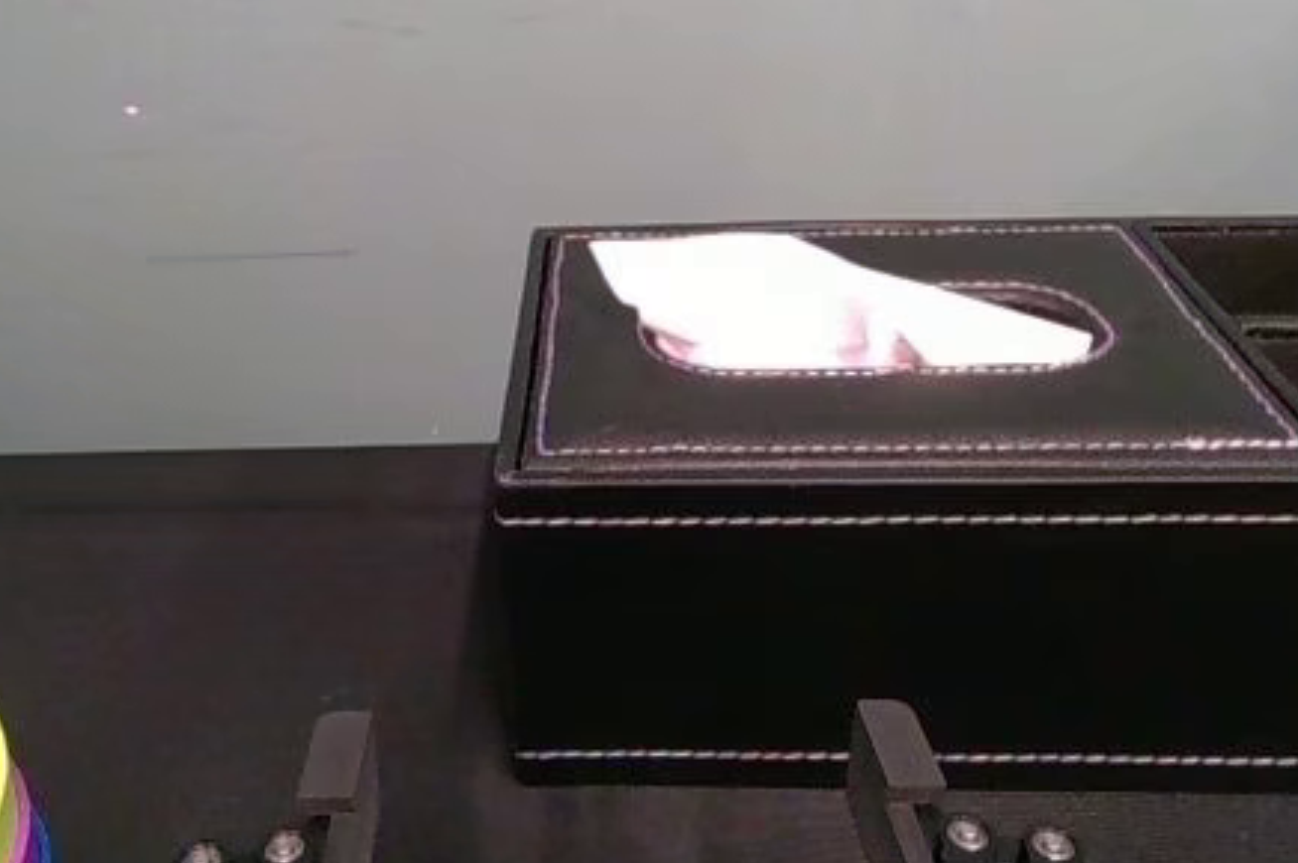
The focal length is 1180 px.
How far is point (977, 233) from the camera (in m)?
0.33
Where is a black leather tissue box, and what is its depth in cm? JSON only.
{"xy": [1171, 557], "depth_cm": 24.3}
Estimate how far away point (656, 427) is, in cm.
25.8
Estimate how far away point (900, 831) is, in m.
0.16
